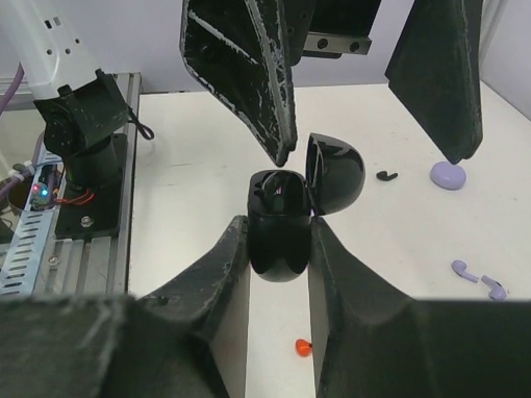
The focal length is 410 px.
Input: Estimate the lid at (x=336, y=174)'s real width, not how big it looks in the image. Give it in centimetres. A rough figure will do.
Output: 2 cm.
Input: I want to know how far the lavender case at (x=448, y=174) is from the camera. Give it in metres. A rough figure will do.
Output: 0.58 m.
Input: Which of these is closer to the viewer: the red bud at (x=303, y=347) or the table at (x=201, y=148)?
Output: The red bud.
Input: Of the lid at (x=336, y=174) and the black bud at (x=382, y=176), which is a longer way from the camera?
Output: The black bud.
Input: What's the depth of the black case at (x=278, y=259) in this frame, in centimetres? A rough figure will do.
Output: 13 cm.
